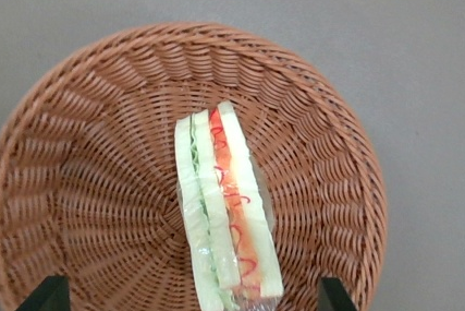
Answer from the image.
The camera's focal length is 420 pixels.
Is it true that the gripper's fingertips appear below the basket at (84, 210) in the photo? yes
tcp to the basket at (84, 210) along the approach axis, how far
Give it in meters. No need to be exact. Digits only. 0.18
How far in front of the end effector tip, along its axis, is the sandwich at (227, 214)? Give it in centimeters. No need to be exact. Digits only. 9
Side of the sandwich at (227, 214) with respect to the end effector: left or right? right
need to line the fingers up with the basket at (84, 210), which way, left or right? left
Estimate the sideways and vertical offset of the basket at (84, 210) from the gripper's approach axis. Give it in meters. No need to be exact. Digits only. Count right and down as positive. -0.10, 0.03
